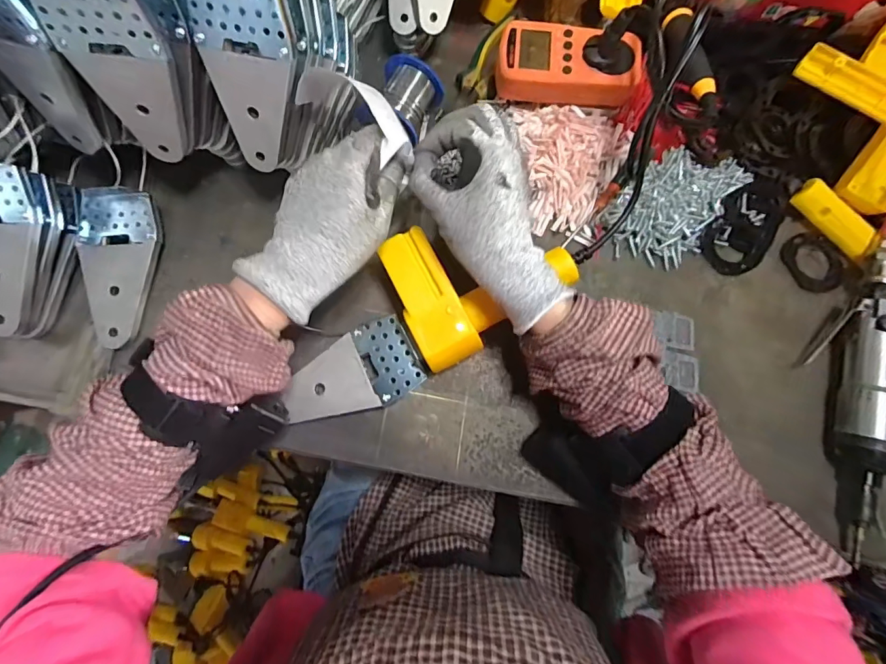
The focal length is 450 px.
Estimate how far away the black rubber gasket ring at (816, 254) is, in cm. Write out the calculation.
Endpoints: (781, 261), (844, 262)
Real size: about 6.1 cm
Size in pixels = sqrt((844 - 781)^2 + (262 - 261)^2) = 63 px
Depth = focal length * real size / size in pixels = 450 * 6.1 / 63 = 43.6 cm
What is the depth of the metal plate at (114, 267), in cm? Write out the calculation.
Endpoints: (124, 188), (108, 349)
Real size: about 14.7 cm
Size in pixels = sqrt((124 - 108)^2 + (349 - 188)^2) = 162 px
Depth = focal length * real size / size in pixels = 450 * 14.7 / 162 = 40.8 cm
